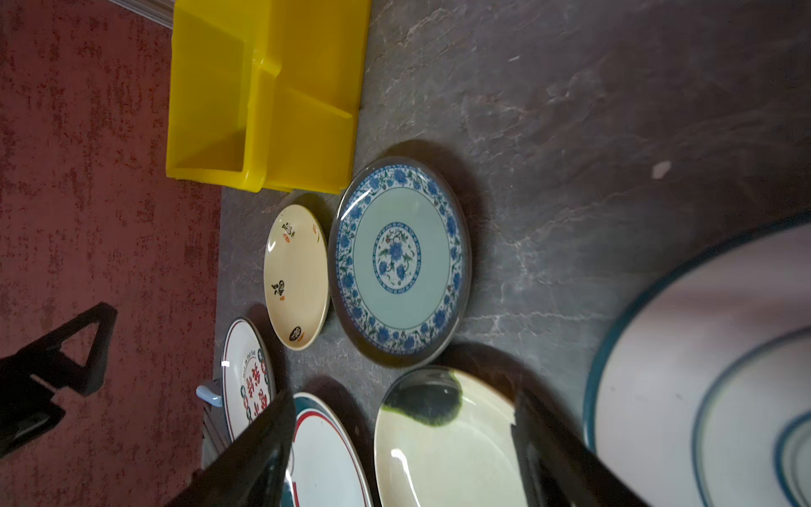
**Question:** If this photo were flipped left-to-right, on which side would the plastic bin at x=266, y=58 appear, left or right?
A. left
B. right
**Answer:** B.

**Question:** Which side of the frame, left or right, is free of the plastic bin at x=266, y=58?
A. left
B. right
**Answer:** B.

